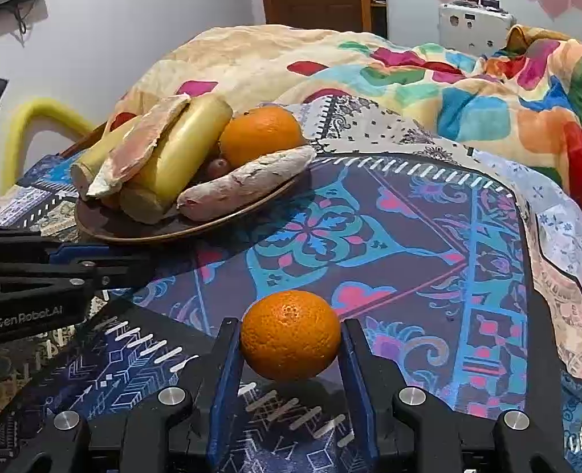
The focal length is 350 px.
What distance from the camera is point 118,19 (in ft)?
4.294

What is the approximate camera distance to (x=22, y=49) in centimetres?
90.3

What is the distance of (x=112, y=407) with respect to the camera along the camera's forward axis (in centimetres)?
12.9

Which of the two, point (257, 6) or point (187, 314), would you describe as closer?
point (187, 314)

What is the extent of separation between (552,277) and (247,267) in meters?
0.356

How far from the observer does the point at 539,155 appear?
0.389 m

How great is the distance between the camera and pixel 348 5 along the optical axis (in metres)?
2.145

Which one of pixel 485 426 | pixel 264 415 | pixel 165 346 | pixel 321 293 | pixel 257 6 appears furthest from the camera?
pixel 257 6

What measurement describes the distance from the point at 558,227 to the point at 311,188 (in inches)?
13.60

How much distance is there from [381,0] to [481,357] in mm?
2101

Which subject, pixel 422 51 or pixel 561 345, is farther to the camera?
pixel 422 51

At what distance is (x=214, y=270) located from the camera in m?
0.199

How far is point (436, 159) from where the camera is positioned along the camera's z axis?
0.262 m

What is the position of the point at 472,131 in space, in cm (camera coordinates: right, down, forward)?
(26.3, -15.3, 44.7)

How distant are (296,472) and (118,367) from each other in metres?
0.097

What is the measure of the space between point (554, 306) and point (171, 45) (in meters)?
2.056

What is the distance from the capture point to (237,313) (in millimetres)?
172

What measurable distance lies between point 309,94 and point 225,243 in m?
0.342

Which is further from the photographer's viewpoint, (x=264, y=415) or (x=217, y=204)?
(x=217, y=204)

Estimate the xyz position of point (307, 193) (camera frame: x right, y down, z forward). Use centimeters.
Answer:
(1.2, -3.1, 25.4)

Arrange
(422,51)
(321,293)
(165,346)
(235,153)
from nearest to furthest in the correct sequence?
(165,346)
(321,293)
(235,153)
(422,51)

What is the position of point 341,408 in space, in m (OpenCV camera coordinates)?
(0.020, 0.068, 0.128)

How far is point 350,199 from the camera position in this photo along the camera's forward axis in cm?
24.2
